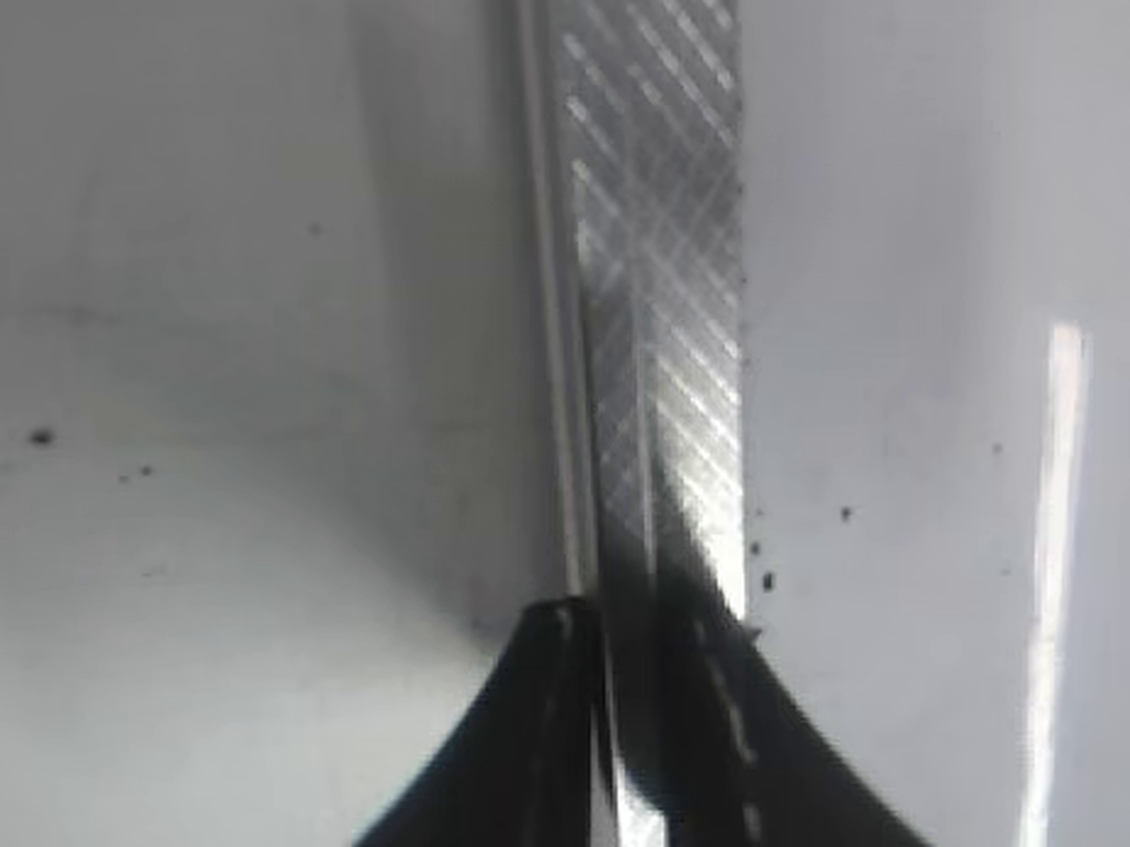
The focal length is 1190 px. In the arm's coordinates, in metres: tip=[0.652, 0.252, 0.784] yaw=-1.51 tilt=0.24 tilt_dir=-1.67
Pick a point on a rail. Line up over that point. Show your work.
Rail: at (647, 320)
Spot straight below the gripper: (614, 707)
Gap right in the image ~ 0.002 m
Gap up in the image ~ 0.040 m
Image right, in the arm's axes = (cos(yaw), sin(yaw)) = (cos(-1.51), sin(-1.51)) = (0.061, -0.998)
Image up, in the arm's axes = (-sin(yaw), cos(yaw)) = (0.998, 0.061)
Move = gap right * image right + gap up * image up = 0.002 * (0.061, -0.998) + 0.040 * (0.998, 0.061) = (0.040, 0.000) m
New position = tip + move = (0.652, 0.252) + (0.040, 0.000) = (0.692, 0.252) m
Distance to move = sqrt(0.040**2 + 0.000**2) = 0.040 m
Lined up to begin with (within 0.02 m)? 0.040 >= 0.02, so no
